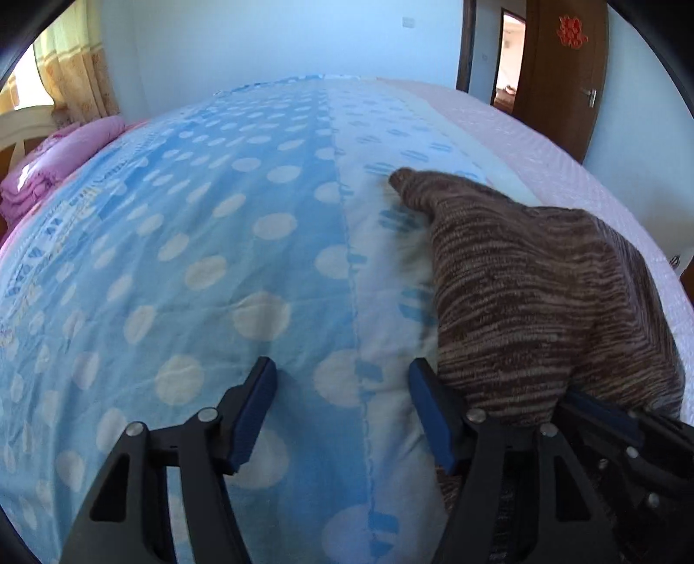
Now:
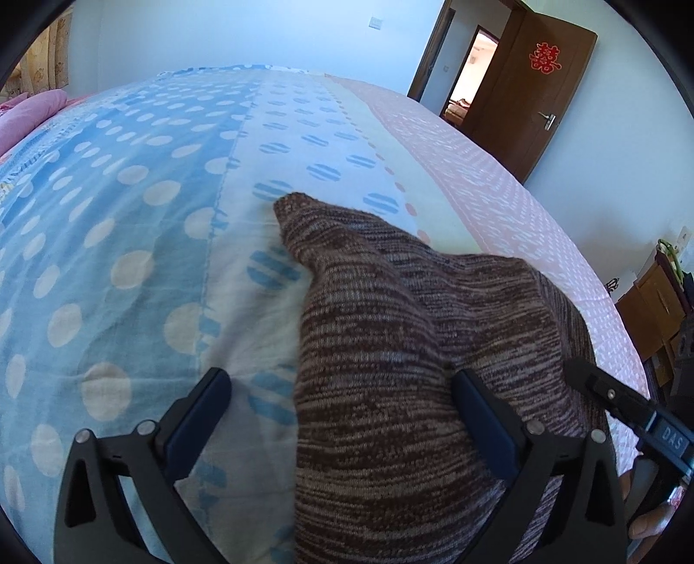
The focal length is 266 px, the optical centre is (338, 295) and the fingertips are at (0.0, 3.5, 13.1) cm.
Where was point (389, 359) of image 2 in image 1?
[496, 246]
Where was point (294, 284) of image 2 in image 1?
[418, 230]
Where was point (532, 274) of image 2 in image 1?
[591, 219]
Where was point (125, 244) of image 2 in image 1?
[260, 211]
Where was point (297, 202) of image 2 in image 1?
[407, 173]
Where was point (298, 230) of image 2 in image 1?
[414, 187]
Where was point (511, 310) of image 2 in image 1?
[579, 240]
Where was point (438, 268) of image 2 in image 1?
[521, 212]
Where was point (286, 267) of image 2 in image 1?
[408, 219]
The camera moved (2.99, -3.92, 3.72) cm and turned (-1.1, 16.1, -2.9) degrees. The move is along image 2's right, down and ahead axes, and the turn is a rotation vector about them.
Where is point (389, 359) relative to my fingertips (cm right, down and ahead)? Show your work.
In image 1: (496, 246)
Lens distortion: large, but it mostly cancels out here
Corrected for the turn = (496, 246) rotated by (1.1, -16.1, 2.9) degrees = (410, 252)
Disparity in y = 252 - 359 = -107 px
Pixels from centre = 252 - 295 = -43 px
Depth = (focal length × move down - pixels from centre × move ahead) / disparity = (266 × (-3.92) - (-43) × 3.72) / (-107) = (-1042.72 - (-159.96)) / (-107) = -882.76 / (-107) = 8.3 cm
Right of the camera = (x - centre x) × depth / focal length = (389 - 338) × 8.3 / 266 = 1.6 cm
Down from the camera = (y - centre y) × depth / focal length = (359 - 295) × 8.3 / 266 = 2.0 cm
Offset = (right, down, depth) - fingertips = (1.6, 2.0, 8.3) - (0.0, 3.5, 13.1) = (1.6, -1.5, -4.8) cm
Would closing now pinch that exact spot? no
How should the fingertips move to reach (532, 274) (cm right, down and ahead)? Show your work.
In image 1: (591, 219)
Lens distortion: too large to triangulate
Depth by eye ≈ 14.5 cm
Right of the camera ≈ 13.2 cm
Down from the camera ≈ -1.4 cm
Offset = (right, down, depth) - fingertips = (13.2, -1.4, 14.5) - (0.0, 3.5, 13.1) = (13.2, -4.9, 1.4) cm
Would closing now pinch that exact spot? no
